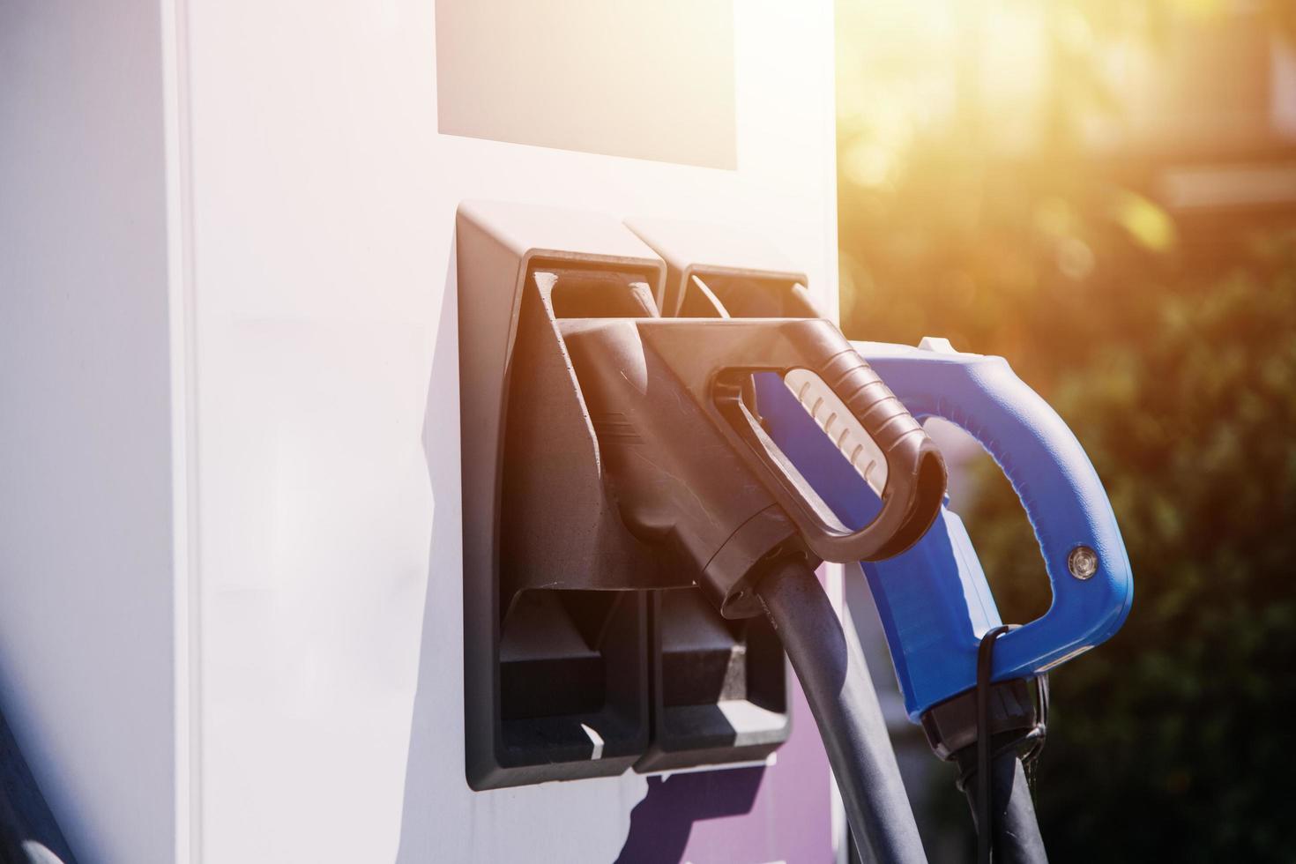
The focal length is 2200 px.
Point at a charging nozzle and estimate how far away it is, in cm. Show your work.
Position in the image: (730, 453)
Opposite edges: (577, 376), (932, 518)
Apparent size = √((932 - 577)² + (518 - 376)²) = 382 px
Actual size ≈ 20.6 cm
Depth = focal length · actual size / apparent size = 2200 · 20.6 / 382 = 118.6 cm
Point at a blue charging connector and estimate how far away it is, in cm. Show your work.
Position in the image: (945, 557)
Opposite edges: (857, 342), (1061, 661)
Apparent size = √((1061 - 857)² + (661 - 342)²) = 379 px
Actual size ≈ 22.4 cm
Depth = focal length · actual size / apparent size = 2200 · 22.4 / 379 = 130.0 cm
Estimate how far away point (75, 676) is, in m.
1.256
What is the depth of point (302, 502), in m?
1.191
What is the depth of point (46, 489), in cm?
128.4
